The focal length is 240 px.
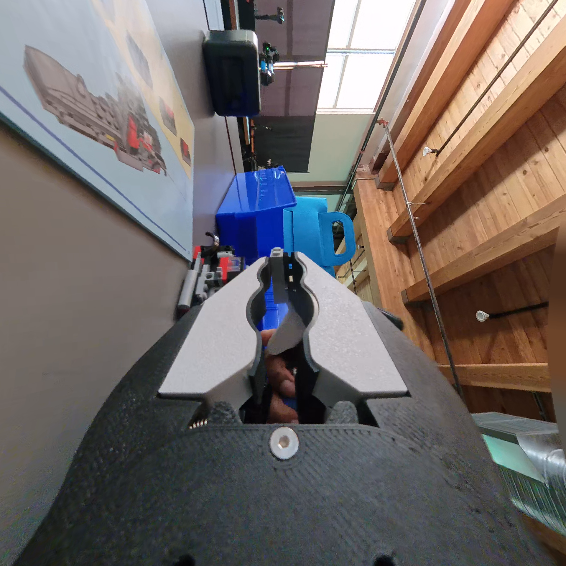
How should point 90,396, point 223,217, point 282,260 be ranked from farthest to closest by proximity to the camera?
point 223,217
point 282,260
point 90,396

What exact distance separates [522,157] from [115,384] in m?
3.598

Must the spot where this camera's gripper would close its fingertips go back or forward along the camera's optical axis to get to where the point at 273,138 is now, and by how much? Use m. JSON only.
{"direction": "forward", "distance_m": 3.991}

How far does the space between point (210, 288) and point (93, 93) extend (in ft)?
0.400

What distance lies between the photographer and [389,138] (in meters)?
3.988

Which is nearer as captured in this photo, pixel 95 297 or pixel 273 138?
pixel 95 297

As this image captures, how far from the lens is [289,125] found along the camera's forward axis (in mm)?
3968

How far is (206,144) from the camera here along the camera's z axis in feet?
0.873

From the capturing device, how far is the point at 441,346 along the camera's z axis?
12.060 feet

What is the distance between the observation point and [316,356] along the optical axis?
0.073m

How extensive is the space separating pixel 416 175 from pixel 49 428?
5.030 meters

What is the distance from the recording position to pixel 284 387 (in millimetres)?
224

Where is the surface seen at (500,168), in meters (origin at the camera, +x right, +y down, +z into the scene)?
(2.378, -1.253, 2.597)

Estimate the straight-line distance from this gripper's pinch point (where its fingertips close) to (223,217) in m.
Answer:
0.176

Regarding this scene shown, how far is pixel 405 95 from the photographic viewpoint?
3.675 metres

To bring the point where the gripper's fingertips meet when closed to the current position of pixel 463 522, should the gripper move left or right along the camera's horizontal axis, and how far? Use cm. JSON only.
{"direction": "right", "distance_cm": 3.0}

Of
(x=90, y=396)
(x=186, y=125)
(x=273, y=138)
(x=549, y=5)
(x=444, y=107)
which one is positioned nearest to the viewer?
(x=90, y=396)

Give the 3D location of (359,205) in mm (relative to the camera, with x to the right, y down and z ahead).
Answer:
(1555, -1579, 4846)

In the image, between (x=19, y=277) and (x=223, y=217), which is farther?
(x=223, y=217)

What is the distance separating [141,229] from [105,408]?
9.0 centimetres

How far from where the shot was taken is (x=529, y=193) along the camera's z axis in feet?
7.618

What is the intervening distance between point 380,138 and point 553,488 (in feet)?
16.361

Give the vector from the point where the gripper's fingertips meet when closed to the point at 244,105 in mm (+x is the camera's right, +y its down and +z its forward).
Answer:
(-50, -215, 157)

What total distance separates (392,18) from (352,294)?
15.129 feet

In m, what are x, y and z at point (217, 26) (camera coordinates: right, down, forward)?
(-0.099, -0.385, 0.356)

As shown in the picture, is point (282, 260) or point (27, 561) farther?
point (282, 260)

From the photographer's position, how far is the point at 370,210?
4685mm
